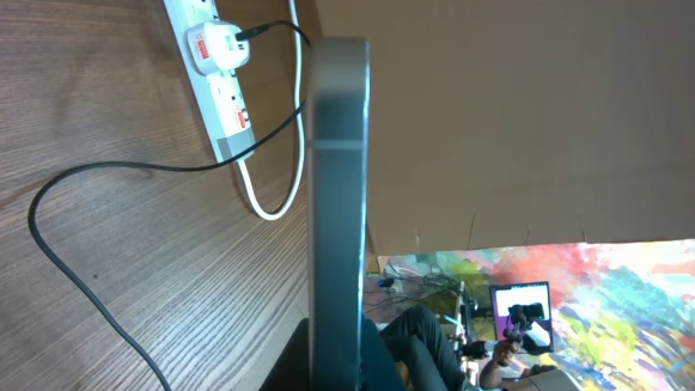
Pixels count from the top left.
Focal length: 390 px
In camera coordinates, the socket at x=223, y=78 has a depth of 435 millimeters.
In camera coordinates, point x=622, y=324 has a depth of 2241 millimeters.
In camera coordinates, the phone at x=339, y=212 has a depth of 60 millimeters.
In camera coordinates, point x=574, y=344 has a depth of 2357 millimeters.
